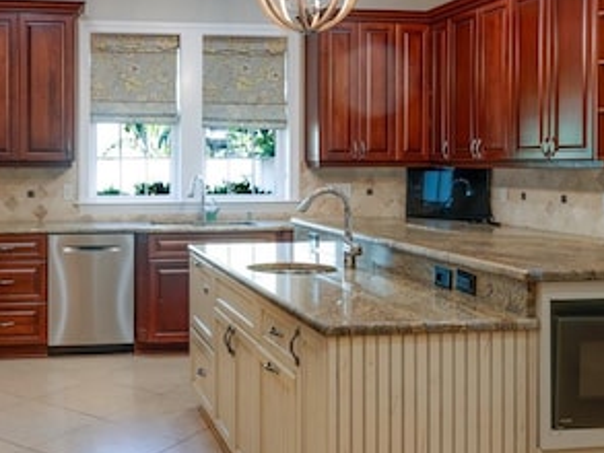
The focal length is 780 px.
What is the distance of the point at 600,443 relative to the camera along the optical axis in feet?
8.59

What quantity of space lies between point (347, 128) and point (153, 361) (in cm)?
235

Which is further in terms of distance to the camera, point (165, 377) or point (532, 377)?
point (165, 377)

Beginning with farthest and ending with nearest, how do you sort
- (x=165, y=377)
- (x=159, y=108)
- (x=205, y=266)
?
(x=159, y=108)
(x=165, y=377)
(x=205, y=266)

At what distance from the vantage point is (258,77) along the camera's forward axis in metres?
6.28

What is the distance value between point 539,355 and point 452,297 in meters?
0.40

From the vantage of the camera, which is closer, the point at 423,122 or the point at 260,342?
the point at 260,342

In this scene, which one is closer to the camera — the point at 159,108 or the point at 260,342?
the point at 260,342

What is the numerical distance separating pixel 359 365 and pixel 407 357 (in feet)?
0.50

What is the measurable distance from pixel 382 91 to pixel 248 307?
3.57 meters

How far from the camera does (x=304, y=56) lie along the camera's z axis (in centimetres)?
636

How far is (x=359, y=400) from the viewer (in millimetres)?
2377

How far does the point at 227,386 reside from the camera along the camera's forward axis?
3509mm

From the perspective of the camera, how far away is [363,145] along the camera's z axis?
6275 millimetres

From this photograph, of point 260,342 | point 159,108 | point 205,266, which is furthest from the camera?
point 159,108

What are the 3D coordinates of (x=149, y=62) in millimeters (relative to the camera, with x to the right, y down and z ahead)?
(-1200, -1294, 6002)

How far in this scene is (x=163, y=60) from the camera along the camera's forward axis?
6.04 meters

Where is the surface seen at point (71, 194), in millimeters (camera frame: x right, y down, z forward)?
(-1790, -242, 5870)

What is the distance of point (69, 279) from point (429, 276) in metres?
3.05

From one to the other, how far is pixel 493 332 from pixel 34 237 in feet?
12.0

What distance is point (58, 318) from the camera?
211 inches

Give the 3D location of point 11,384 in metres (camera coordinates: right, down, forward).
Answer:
(-1.81, 0.99, 4.72)

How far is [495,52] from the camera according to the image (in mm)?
5556
